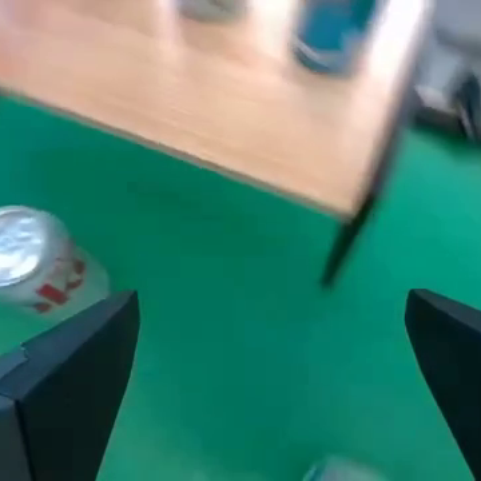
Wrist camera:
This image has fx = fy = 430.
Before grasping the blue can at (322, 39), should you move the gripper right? yes
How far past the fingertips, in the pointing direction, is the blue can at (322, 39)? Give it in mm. 196 mm from the fingertips.
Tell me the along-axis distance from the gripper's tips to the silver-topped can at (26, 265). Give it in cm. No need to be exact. About 15 cm.
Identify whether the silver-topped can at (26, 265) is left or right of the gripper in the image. For the silver-topped can at (26, 265), it's left.
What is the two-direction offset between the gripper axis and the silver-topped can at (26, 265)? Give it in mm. Move 143 mm left and 53 mm down.
